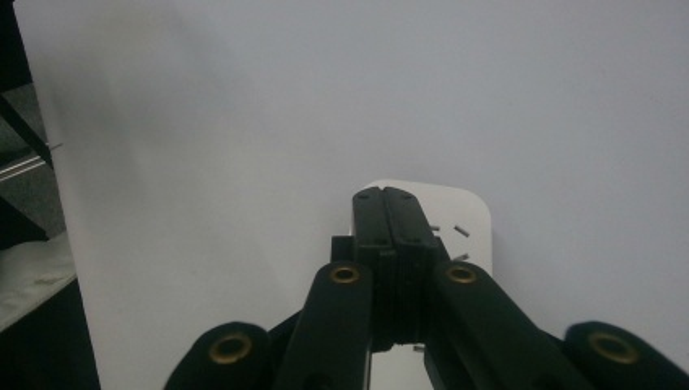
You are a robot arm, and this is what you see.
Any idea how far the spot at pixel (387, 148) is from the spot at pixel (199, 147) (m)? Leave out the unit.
0.128
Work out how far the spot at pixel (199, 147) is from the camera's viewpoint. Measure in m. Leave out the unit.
0.241
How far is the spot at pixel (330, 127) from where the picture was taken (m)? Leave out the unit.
0.245
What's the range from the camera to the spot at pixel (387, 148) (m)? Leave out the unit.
0.235
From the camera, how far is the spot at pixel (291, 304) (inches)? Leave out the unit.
7.4
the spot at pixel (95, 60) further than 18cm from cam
yes
